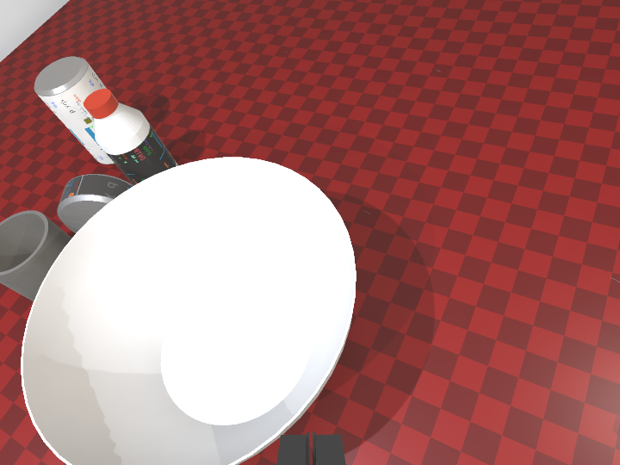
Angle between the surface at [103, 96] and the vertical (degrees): 89
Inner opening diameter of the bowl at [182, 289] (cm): 25.1
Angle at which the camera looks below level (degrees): 54
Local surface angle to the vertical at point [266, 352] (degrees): 90
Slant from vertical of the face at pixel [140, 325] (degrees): 33
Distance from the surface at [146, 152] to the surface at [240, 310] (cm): 20.6
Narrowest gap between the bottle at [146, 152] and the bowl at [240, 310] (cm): 9.5
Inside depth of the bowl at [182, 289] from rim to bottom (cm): 10.6
